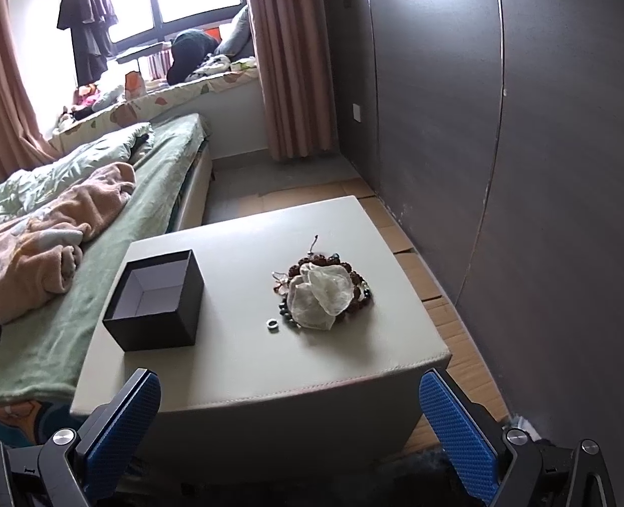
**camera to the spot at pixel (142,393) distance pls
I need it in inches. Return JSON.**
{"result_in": 3.3}

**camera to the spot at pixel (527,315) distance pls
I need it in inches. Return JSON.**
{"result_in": 21.4}

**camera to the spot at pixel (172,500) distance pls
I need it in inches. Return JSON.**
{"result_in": 18.2}

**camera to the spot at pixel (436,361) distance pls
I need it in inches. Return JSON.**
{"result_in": 11.0}

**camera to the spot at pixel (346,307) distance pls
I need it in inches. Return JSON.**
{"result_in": 12.2}

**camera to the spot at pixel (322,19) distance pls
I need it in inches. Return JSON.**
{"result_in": 56.3}

